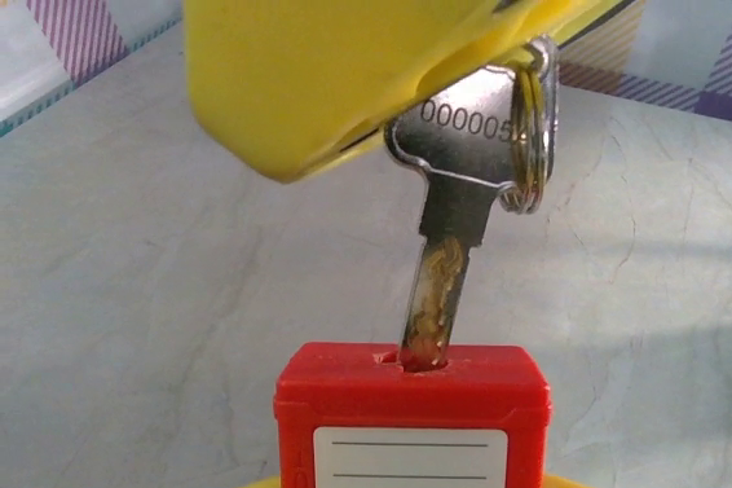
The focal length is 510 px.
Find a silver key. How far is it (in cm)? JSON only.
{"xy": [481, 149], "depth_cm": 6.7}
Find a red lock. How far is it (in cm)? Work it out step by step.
Pixel: (411, 471)
Endpoints: (282, 482), (541, 482)
Size in the image = 541 - 282 = 259 px
Actual size ~ 3.6 cm
Distance = focal length * actual size / size in the image = 510 * 3.6 / 259 = 7.1 cm
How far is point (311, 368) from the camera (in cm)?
7.3
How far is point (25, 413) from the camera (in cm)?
31.6
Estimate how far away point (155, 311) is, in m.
0.363
